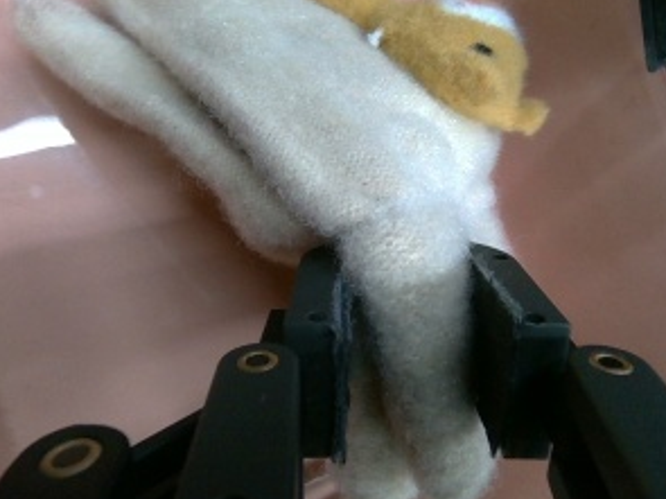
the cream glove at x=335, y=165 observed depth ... 8.5 centimeters
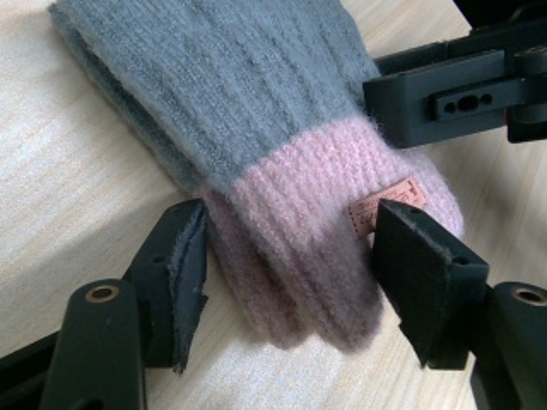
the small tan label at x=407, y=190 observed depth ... 12.2 centimeters
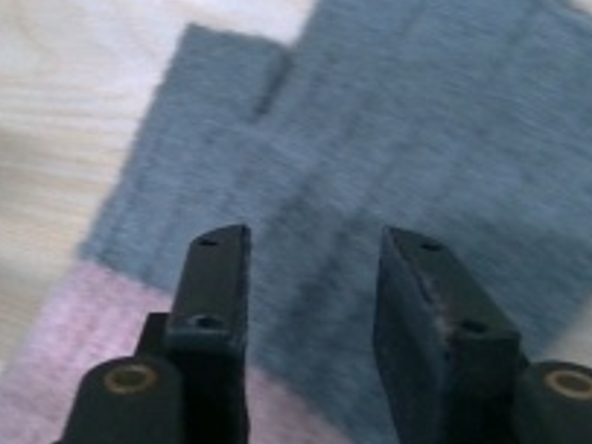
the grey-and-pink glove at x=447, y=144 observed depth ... 14.6 centimeters
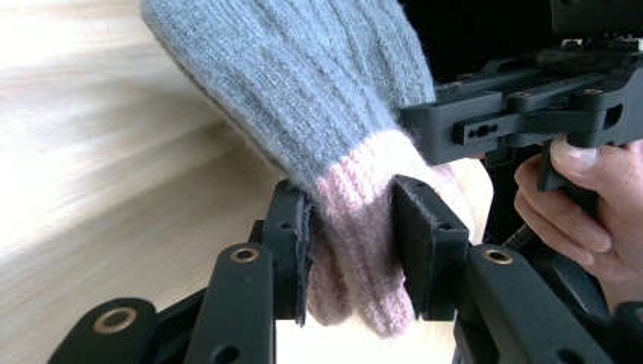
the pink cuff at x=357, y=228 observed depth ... 8.2 centimeters
